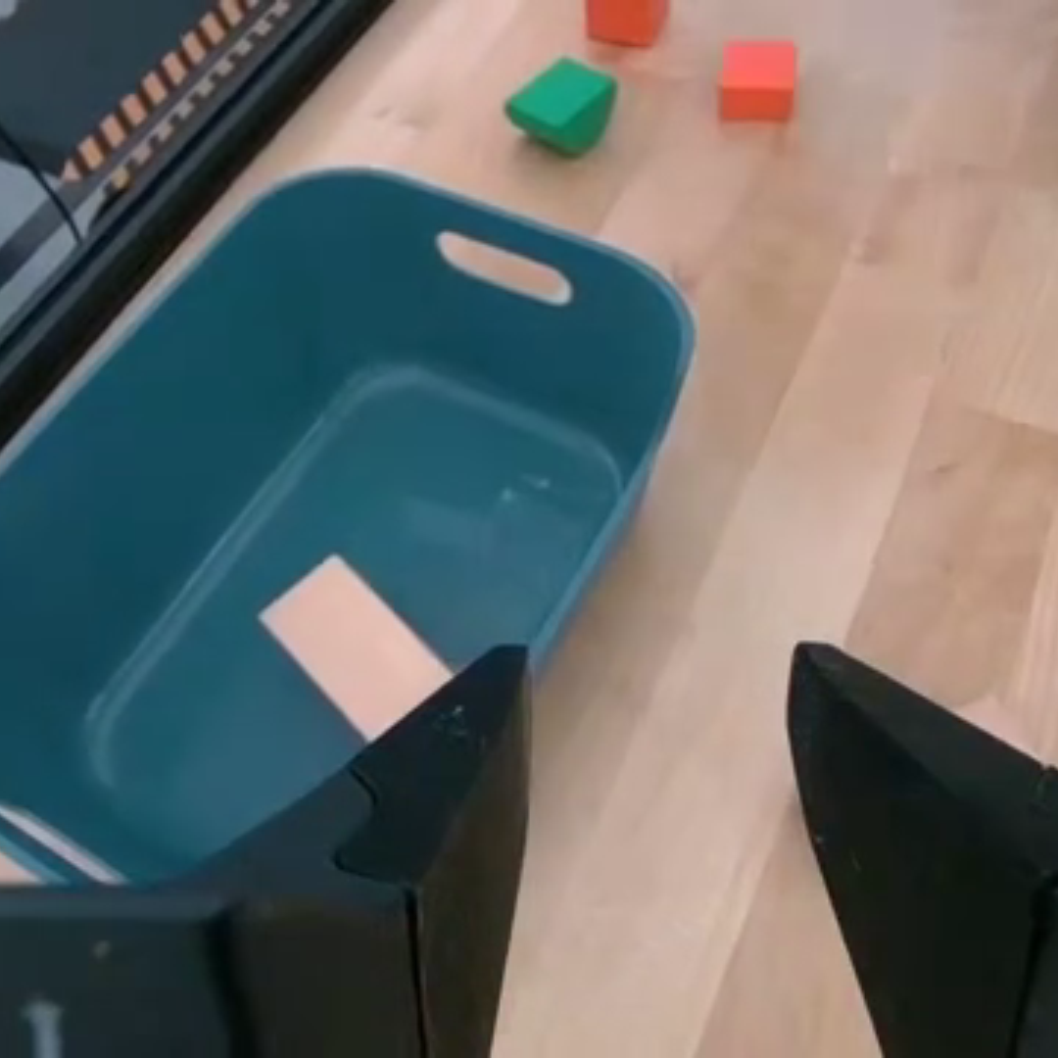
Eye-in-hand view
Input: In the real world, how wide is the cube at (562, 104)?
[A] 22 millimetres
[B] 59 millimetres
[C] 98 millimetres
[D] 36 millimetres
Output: D
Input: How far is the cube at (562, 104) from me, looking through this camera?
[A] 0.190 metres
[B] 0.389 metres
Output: B
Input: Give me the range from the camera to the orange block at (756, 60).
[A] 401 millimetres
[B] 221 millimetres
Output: A
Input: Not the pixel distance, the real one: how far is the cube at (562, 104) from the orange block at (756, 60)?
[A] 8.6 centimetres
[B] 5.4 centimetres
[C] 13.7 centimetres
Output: A
